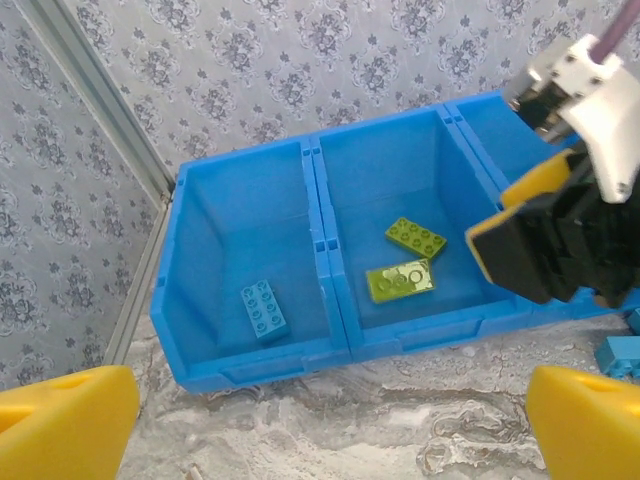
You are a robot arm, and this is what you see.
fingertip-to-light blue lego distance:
32.3 cm
